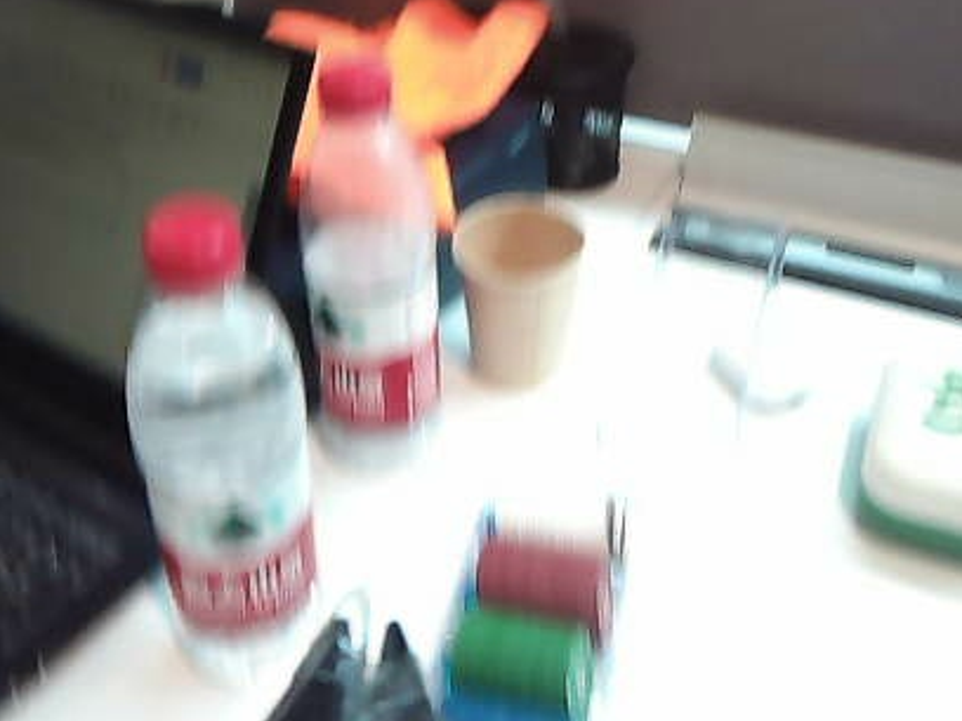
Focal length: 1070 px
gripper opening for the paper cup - 6.1 cm
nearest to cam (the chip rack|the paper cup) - the chip rack
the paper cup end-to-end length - 11.2 cm
